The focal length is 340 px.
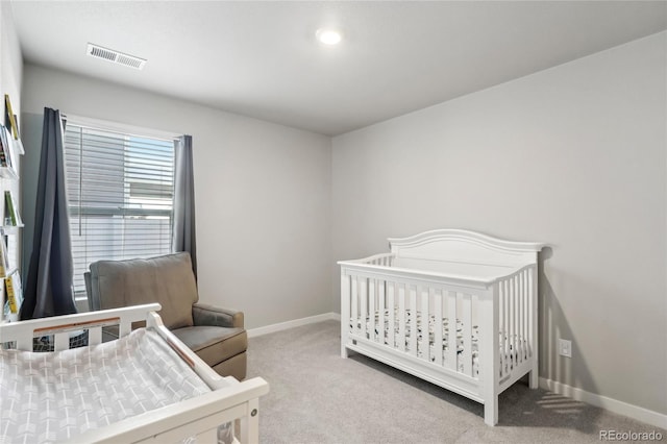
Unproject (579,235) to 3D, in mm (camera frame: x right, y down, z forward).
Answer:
(1678, 89, 2307)

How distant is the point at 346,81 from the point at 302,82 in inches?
13.7

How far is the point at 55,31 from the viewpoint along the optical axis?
200 cm

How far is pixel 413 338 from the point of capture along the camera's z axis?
2.41 m

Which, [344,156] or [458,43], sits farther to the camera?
[344,156]

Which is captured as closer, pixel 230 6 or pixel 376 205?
pixel 230 6

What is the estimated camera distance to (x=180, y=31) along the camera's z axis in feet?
6.53

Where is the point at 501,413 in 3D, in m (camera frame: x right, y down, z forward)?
(1.05, 1.19, 2.11)

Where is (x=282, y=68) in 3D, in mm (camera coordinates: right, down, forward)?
(-365, -1109, 2445)

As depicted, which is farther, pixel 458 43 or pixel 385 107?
pixel 385 107

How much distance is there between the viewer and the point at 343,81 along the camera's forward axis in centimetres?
267

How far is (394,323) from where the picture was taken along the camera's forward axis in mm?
2576

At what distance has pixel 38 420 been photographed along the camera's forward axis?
1069 millimetres

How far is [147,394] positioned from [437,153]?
9.34 feet

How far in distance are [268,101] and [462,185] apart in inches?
74.7

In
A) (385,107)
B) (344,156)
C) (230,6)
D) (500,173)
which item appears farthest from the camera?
(344,156)

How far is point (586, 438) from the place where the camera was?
186cm

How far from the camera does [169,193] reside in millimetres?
3119

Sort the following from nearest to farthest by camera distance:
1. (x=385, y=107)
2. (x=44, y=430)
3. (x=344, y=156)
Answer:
1. (x=44, y=430)
2. (x=385, y=107)
3. (x=344, y=156)

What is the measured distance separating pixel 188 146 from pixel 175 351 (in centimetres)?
220

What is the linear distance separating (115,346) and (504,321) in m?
2.20

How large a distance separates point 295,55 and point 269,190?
67.1 inches

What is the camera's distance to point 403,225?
3.46 m
